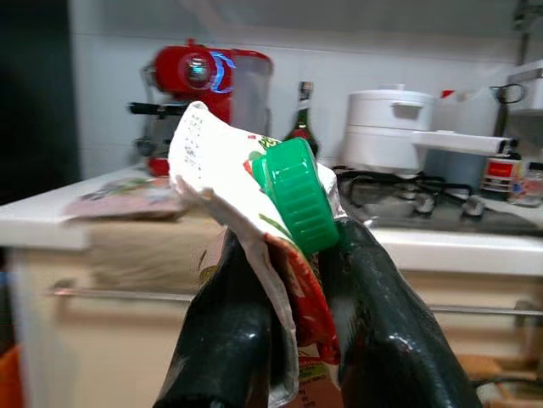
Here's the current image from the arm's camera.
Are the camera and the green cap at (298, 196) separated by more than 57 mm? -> Yes
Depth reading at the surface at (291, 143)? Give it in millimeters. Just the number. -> 83
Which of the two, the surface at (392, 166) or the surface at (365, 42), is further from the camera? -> surface at (365, 42)
